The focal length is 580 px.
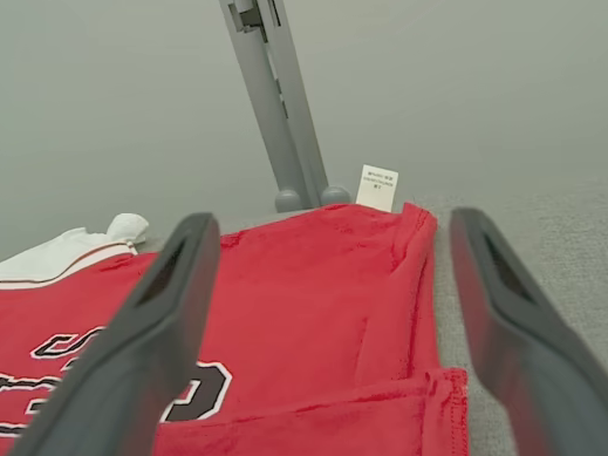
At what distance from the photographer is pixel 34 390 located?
352 millimetres

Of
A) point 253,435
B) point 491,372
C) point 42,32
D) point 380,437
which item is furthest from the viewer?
point 42,32

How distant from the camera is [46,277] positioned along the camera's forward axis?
47.8 cm

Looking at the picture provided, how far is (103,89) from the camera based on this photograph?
802mm

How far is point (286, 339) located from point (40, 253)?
0.945ft

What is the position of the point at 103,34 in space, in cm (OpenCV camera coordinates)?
(-26.8, -25.9, 75.8)

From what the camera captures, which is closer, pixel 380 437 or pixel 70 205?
pixel 380 437

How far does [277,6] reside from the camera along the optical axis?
69.1cm

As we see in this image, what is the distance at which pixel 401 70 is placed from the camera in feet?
2.323

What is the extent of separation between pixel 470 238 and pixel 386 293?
0.232 m

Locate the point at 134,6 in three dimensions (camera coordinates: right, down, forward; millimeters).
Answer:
(-220, -287, 732)

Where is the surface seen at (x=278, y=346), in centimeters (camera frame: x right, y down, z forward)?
(-1.4, 6.6, 33.2)

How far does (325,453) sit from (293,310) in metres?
0.116

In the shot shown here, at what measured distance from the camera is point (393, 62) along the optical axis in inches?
27.73

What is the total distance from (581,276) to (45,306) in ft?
1.200

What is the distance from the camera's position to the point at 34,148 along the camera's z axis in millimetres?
871

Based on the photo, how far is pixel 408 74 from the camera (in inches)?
27.93

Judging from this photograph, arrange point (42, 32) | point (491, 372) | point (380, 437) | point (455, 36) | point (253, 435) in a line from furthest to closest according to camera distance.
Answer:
point (42, 32) → point (455, 36) → point (253, 435) → point (380, 437) → point (491, 372)

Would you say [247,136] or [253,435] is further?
[247,136]

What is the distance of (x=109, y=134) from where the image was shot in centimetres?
83.9

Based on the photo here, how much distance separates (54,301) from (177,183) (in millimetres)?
445

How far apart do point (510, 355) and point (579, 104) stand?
27.81 inches

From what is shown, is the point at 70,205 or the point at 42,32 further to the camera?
the point at 70,205
